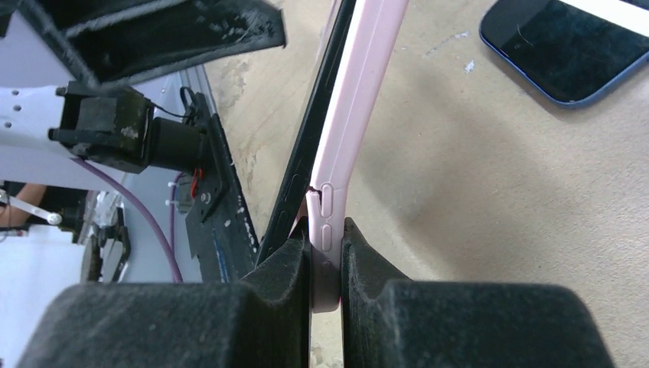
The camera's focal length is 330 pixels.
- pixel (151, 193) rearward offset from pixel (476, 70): 42.0 cm
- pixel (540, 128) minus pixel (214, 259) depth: -22.0 cm
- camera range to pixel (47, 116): 32.4 cm
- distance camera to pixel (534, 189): 15.1 cm
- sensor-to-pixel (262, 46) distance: 13.0 cm
